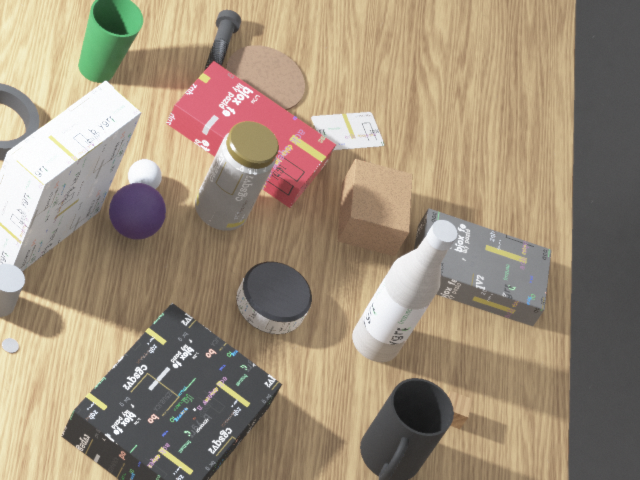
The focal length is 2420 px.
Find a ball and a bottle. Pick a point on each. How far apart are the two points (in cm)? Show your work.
Ball: pixel (137, 211), depth ≈ 280.2 cm
Bottle: pixel (403, 296), depth ≈ 276.1 cm
Gap across the image ≈ 32.2 cm
Depth gap = 280.2 - 276.1 = 4.1 cm
Straight-line distance = √(gap across the image² + depth gap²) = √(32.2² + 4.1²) = 32.5 cm
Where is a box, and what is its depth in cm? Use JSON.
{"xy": [242, 103], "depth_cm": 297.6}
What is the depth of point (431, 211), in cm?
297.4
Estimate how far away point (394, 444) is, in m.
2.718
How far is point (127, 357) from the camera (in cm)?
268.4
